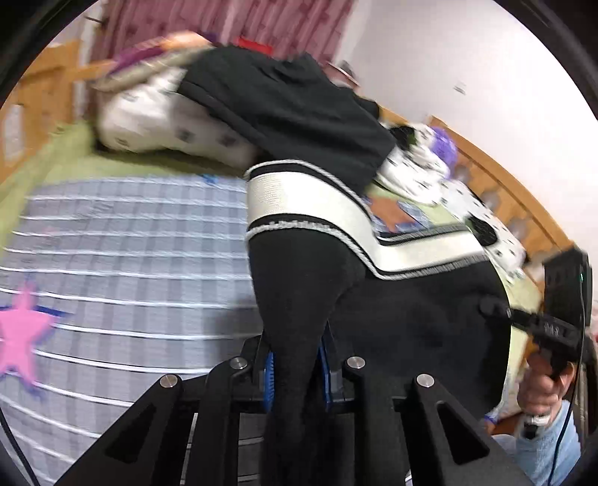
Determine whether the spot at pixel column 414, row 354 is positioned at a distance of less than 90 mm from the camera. No
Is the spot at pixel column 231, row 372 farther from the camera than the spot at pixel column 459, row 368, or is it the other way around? The spot at pixel column 459, row 368
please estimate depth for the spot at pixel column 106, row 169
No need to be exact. 355 mm
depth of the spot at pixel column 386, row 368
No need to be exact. 140 mm
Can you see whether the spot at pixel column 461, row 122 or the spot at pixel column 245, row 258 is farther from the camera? The spot at pixel column 461, row 122
